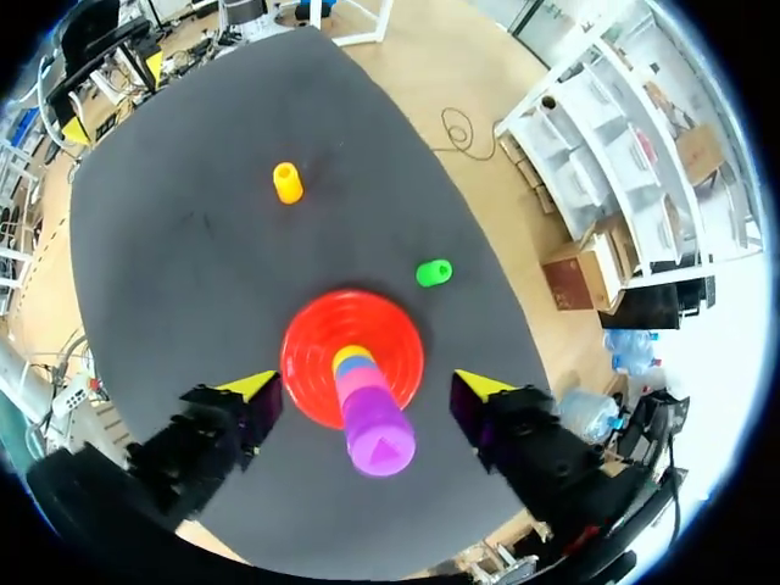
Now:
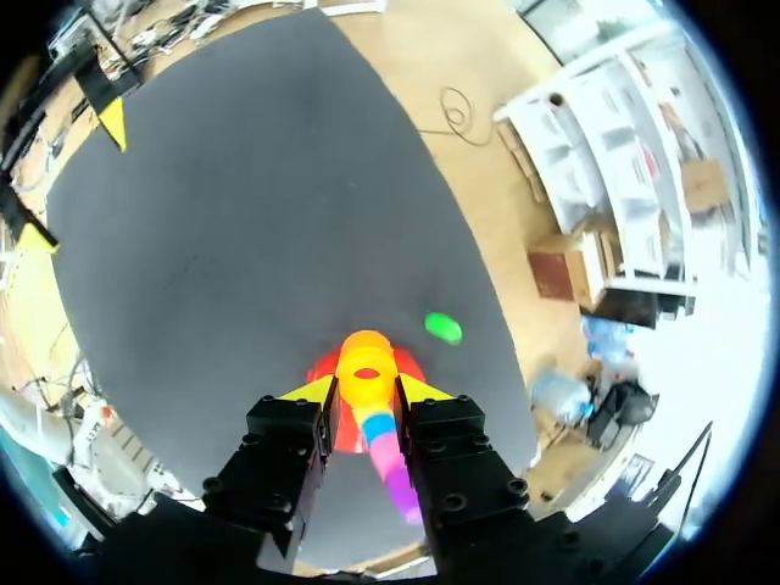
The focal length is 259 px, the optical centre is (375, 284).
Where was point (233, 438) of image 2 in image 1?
hidden
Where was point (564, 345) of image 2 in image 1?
[587, 361]
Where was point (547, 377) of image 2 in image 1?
[572, 396]
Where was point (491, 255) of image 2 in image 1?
[504, 267]
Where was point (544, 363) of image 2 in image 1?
[567, 381]
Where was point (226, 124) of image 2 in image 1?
[233, 109]
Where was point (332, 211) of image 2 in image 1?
[317, 167]
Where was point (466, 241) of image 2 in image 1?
[452, 196]
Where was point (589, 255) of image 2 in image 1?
[602, 254]
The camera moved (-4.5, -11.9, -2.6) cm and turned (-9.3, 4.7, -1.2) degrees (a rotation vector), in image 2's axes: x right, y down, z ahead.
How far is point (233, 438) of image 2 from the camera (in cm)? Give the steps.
Same point in image 1: hidden, so can't triangulate
Depth ≈ 29.4 cm
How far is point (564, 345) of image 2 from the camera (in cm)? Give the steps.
Same point in image 1: (587, 361)
Lens distortion: too large to triangulate
Depth ≈ 148.8 cm
